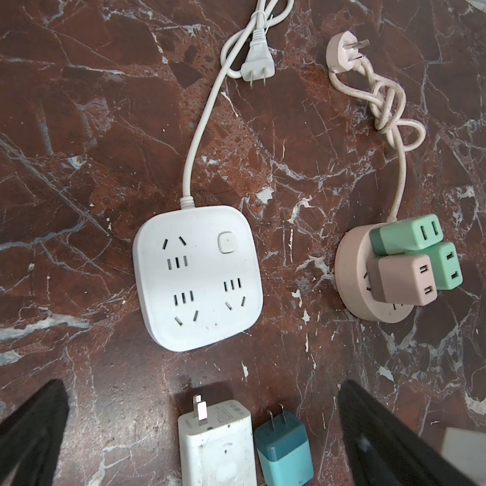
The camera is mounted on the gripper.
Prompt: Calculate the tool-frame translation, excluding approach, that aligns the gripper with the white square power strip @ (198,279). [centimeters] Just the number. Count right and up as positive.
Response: [-0.4, -2.9]

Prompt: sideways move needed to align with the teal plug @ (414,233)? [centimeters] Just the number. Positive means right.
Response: 19.1

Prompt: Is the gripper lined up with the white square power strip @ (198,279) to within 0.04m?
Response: yes

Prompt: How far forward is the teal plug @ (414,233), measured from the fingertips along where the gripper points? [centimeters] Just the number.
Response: 15.9

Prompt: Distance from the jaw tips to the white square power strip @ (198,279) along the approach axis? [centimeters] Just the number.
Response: 11.3

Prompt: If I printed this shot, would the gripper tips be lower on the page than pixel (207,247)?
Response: yes

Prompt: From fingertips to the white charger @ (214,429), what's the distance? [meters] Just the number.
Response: 0.132

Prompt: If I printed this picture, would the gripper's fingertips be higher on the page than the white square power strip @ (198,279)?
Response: no

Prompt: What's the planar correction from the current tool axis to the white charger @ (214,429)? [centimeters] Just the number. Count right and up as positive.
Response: [0.8, -11.7]

